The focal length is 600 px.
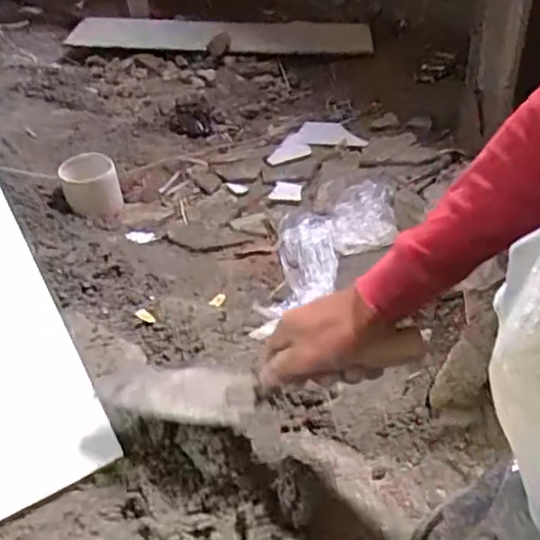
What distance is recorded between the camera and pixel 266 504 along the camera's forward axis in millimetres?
521

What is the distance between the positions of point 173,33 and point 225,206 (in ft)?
2.778

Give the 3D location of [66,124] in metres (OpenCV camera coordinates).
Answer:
(-0.436, -0.311, 1.302)

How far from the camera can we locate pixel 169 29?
1.717m

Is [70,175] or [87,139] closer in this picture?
[70,175]

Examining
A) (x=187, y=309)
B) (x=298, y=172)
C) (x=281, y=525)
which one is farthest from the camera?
(x=298, y=172)

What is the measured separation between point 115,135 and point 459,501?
3.433 ft

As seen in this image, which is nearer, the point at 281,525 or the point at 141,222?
the point at 281,525

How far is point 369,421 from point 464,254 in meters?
0.258

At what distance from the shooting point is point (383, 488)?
1.954ft

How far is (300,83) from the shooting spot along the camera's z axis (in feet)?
4.867

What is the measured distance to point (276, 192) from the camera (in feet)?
3.519

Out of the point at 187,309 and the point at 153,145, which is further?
the point at 153,145

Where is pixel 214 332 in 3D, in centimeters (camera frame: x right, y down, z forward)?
(-6.9, 7.7, 74.4)

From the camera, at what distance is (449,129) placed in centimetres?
119.2

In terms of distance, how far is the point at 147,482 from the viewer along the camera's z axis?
54.0 cm

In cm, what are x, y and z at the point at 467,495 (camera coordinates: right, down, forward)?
(17.8, 20.2, 53.0)

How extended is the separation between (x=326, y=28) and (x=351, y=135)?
0.664 meters

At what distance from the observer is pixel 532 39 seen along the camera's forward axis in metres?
0.918

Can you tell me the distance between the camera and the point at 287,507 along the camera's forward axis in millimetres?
523

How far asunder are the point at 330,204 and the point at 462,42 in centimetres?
78.5

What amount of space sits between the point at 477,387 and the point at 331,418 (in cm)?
16.0

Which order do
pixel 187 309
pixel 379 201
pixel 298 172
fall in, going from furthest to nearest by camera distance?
pixel 298 172
pixel 379 201
pixel 187 309
